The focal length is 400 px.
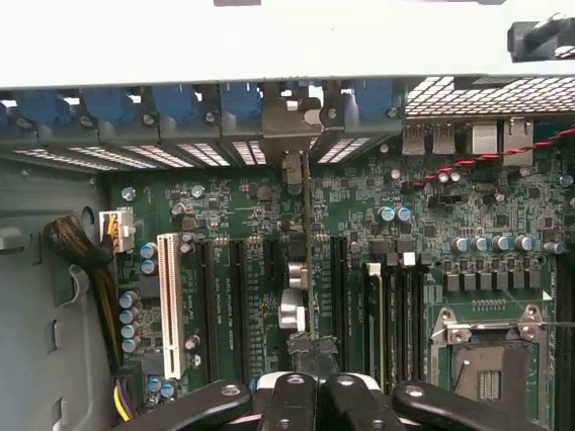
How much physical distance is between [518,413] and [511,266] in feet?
0.312

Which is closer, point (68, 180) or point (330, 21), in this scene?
point (330, 21)

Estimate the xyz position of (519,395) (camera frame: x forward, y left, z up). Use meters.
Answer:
(0.248, -0.149, -0.115)

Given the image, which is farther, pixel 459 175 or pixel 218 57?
pixel 459 175

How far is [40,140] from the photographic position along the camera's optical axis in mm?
132

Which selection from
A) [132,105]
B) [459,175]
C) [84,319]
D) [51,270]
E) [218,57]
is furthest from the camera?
[459,175]

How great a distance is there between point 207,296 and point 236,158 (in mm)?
92

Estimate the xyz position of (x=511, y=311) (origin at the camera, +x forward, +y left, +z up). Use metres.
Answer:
(0.248, -0.142, -0.061)

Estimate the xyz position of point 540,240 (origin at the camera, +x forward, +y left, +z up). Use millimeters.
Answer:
(247, -159, -16)

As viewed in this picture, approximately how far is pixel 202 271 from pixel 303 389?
14.2cm

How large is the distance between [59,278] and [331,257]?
147 millimetres

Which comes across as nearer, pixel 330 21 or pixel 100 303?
pixel 330 21

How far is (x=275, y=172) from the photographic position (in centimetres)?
24.2

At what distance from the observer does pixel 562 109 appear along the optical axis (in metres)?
0.205

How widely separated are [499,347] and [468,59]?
215 mm

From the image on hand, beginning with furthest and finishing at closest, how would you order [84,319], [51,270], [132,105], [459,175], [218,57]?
[459,175]
[84,319]
[51,270]
[132,105]
[218,57]

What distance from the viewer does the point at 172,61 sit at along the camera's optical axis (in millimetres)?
91

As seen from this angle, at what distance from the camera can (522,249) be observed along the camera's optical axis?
24.6 cm

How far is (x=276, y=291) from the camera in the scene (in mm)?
244

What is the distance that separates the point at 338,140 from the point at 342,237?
0.310 feet

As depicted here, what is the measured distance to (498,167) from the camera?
245 mm

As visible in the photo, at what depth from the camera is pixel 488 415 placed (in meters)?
0.088

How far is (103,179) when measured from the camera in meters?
0.238
